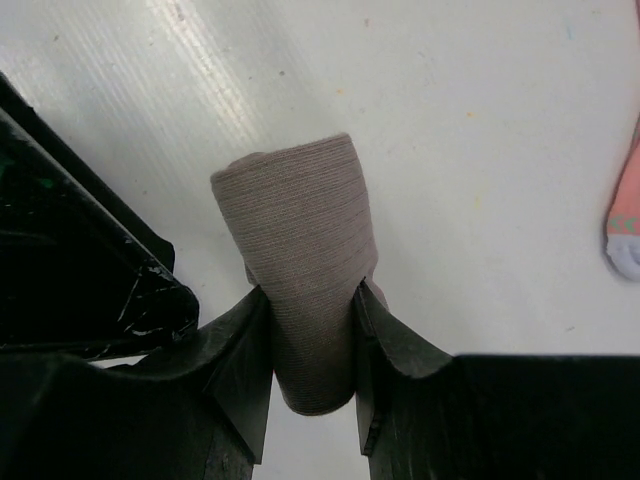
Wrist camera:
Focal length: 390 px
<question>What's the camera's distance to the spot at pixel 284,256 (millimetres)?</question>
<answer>The spot at pixel 284,256 sits about 113 millimetres away.</answer>
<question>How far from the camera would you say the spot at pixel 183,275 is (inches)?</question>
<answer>Around 10.7 inches.</answer>
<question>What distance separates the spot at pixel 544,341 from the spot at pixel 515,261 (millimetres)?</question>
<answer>Best guess: 81 millimetres.</answer>
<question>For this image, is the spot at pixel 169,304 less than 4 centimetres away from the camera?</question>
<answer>No</answer>
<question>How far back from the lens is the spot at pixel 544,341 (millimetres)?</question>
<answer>That's 350 millimetres.</answer>
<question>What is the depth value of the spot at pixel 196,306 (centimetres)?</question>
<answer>The depth is 9.4 centimetres.</answer>
